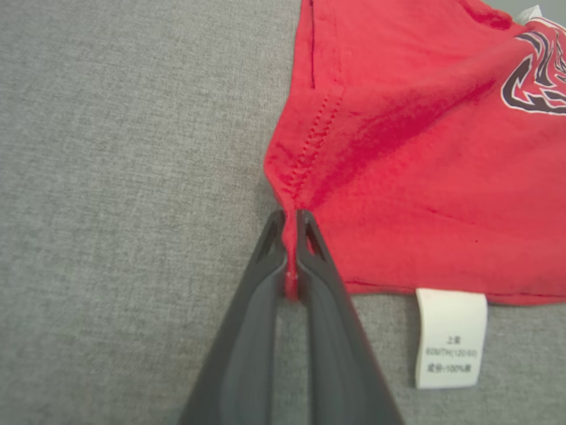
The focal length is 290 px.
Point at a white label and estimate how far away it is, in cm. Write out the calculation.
Pixel: (454, 310)
Opposite edges: (451, 291), (451, 388)
Apparent size = 388 - 291 = 97 px
Actual size ≈ 3.2 cm
Depth = focal length * actual size / apparent size = 290 * 3.2 / 97 = 9.6 cm
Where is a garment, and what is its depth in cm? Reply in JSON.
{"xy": [464, 151], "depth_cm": 14.7}
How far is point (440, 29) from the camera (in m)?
0.222
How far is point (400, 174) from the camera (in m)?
0.130
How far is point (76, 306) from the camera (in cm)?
8.2
